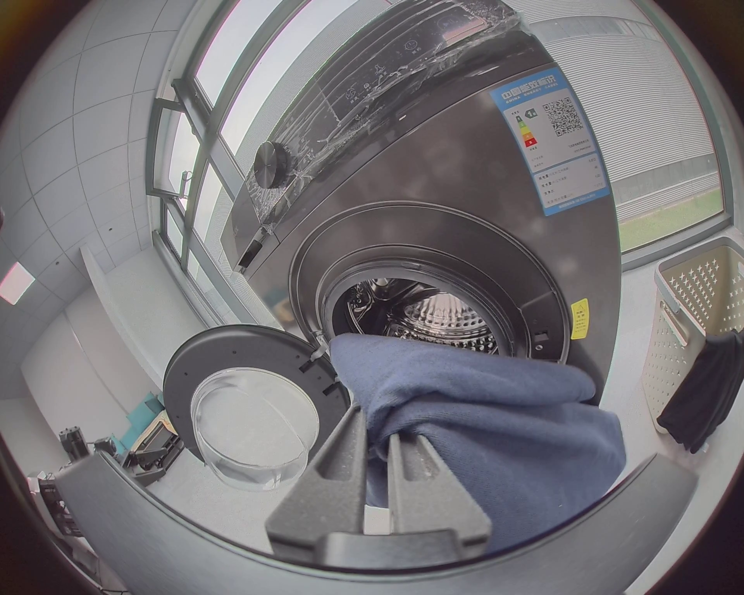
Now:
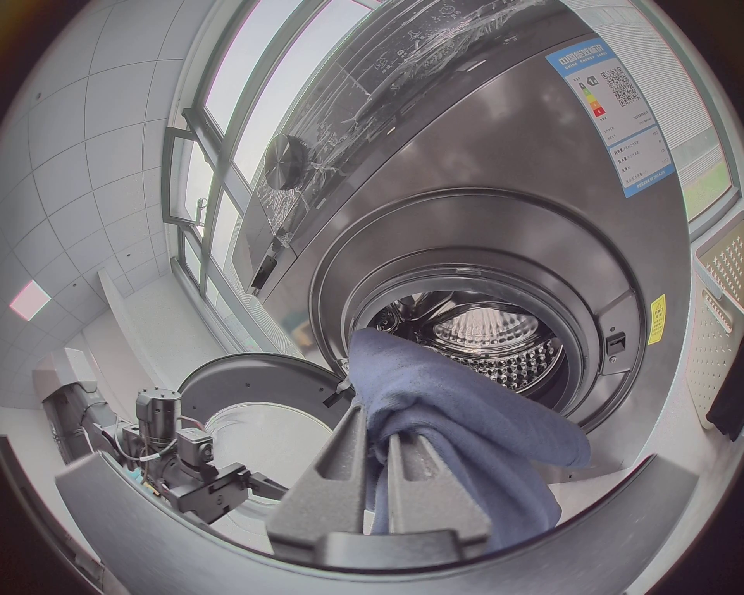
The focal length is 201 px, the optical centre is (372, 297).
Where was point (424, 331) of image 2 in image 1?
[395, 310]
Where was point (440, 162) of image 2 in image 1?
[393, 180]
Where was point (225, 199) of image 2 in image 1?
[210, 172]
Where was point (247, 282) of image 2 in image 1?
[233, 261]
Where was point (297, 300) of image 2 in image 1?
[279, 279]
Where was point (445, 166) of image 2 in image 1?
[396, 184]
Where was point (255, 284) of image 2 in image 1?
[241, 263]
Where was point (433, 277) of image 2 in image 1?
[388, 267]
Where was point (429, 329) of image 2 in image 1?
[400, 309]
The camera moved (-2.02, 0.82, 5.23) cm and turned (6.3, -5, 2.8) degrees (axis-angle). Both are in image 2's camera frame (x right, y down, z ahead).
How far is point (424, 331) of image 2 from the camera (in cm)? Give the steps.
Match in image 1: (395, 310)
Lens distortion: small
With the camera's turn undone = (395, 310) rotated by (-6.3, 5, -2.8) degrees = (415, 331)
Disparity in x = 415 - 424 = -9 px, too small to triangulate
Estimated depth ≈ 61.6 cm
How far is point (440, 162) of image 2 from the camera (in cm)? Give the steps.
Match in image 1: (393, 180)
Lens distortion: too large to triangulate
Estimated depth ≈ 12.4 cm
